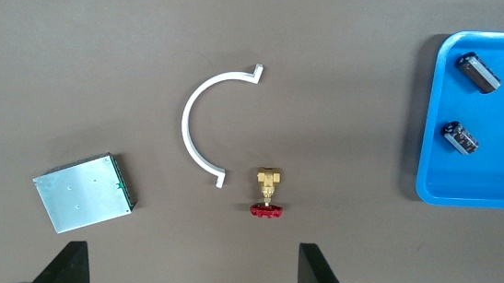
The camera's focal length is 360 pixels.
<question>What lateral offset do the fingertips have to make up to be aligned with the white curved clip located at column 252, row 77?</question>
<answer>Right 64 mm.</answer>
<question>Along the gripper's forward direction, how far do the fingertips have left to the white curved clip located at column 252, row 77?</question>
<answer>368 mm.</answer>
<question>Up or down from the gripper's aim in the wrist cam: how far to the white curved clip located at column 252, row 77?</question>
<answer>Up 103 mm.</answer>
